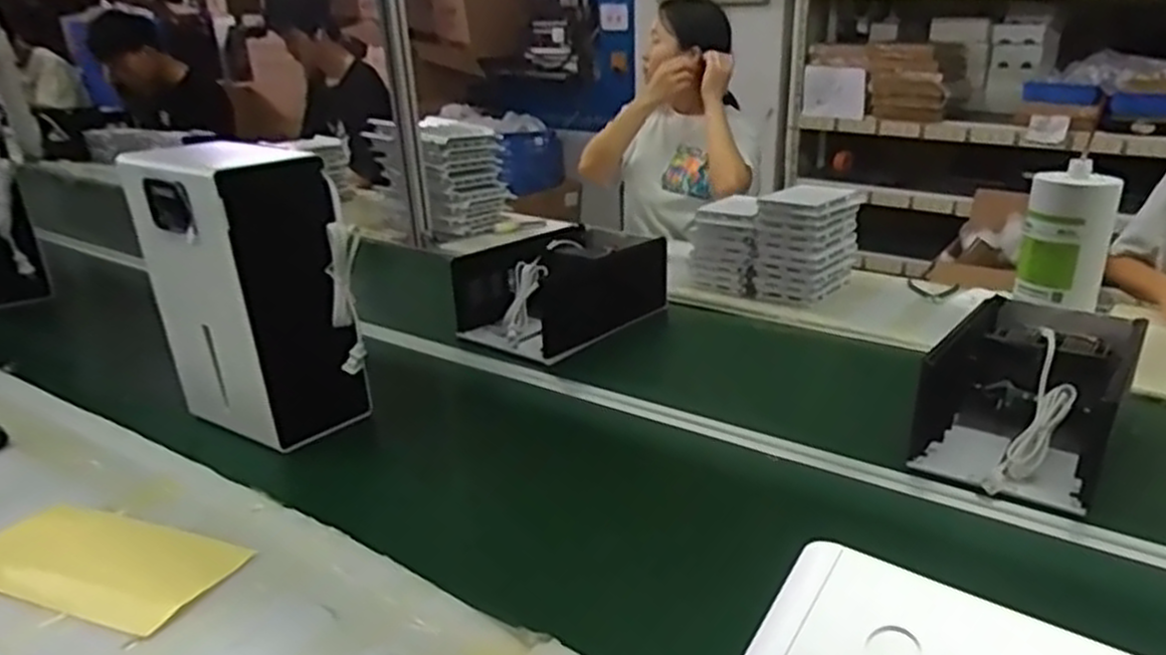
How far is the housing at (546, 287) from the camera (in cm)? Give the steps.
Endpoints: (457, 324), (667, 264)
True size ≈ 39.3 cm
Size in the image = √((667 − 457)² + (324 − 264)²) = 218 px
Focal length ≈ 800 px
Depth = focal length × true size ÷ size in the image = 800 × 39.3 ÷ 218 = 144.2 cm
